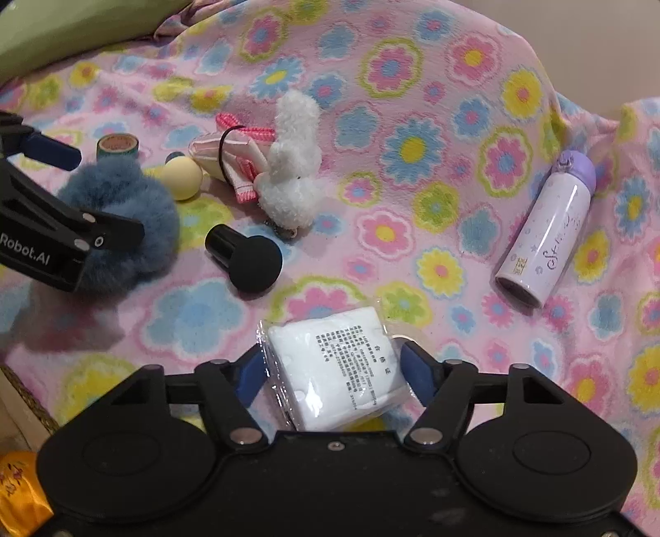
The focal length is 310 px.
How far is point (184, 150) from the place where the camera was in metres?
0.284

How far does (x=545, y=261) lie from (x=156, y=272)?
0.337m

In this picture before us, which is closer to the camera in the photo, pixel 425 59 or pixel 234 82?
pixel 425 59

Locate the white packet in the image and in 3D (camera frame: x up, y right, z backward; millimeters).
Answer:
[342, 376], at (-40, 2, -117)

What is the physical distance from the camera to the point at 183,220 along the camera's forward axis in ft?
0.735

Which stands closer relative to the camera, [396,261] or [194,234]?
[194,234]

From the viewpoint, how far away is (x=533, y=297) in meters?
0.264

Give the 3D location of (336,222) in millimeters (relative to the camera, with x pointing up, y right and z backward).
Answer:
(48, -1, -287)

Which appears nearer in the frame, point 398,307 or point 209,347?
point 209,347

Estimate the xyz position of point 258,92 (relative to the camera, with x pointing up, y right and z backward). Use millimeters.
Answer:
(217, -95, -316)

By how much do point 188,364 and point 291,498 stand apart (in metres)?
0.127

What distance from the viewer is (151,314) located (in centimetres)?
15.8

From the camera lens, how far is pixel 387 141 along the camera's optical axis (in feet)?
1.027

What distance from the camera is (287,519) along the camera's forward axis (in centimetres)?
3.6

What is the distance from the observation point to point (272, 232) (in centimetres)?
24.9

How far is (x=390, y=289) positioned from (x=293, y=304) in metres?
0.083

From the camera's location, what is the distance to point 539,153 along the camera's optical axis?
281mm
